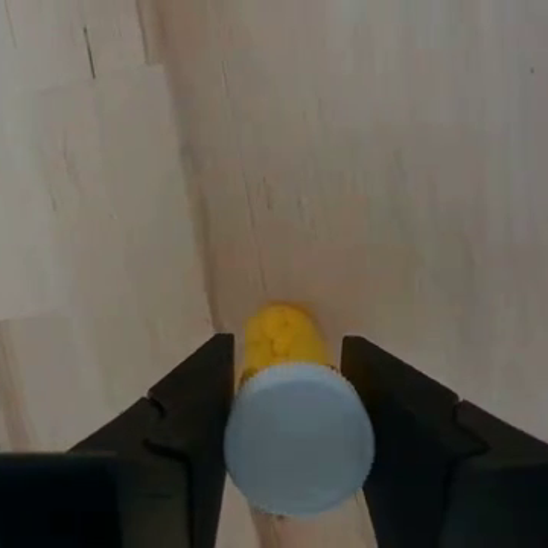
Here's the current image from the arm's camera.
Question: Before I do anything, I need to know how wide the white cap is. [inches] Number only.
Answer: 1.0

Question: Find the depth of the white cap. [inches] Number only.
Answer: 3.3

